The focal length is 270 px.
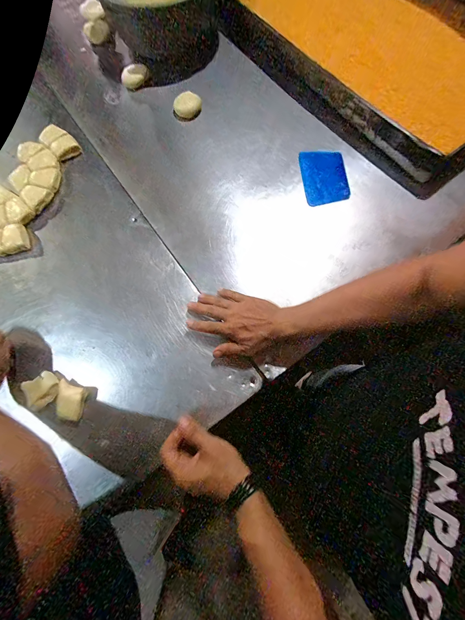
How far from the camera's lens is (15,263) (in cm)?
54.3

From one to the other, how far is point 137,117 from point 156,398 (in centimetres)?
64.2

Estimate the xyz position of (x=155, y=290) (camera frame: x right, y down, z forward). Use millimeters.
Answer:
(-145, -37, 518)

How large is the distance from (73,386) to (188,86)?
0.697 meters

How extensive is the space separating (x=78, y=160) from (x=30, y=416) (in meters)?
0.528

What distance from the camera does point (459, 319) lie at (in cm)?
31.8

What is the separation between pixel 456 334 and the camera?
32.4 centimetres

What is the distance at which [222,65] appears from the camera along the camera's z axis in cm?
64.2

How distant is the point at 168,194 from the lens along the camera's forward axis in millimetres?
579

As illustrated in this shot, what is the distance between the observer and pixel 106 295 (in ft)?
1.697

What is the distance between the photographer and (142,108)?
0.657 m

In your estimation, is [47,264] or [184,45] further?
[184,45]

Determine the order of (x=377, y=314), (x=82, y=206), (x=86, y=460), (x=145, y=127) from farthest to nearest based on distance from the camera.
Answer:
1. (x=145, y=127)
2. (x=82, y=206)
3. (x=86, y=460)
4. (x=377, y=314)

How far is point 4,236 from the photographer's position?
0.550 metres

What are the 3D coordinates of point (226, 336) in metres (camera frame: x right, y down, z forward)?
(-0.010, 0.043, 0.448)

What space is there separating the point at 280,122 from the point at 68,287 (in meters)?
0.578

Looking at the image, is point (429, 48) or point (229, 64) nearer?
point (429, 48)

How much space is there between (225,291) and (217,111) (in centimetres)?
45.1

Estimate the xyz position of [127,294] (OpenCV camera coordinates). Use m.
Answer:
(-0.198, -0.028, 0.515)

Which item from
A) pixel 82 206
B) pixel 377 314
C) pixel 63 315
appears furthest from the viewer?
pixel 82 206

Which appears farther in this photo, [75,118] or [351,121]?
[75,118]

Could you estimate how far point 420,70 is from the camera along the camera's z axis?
55.9cm
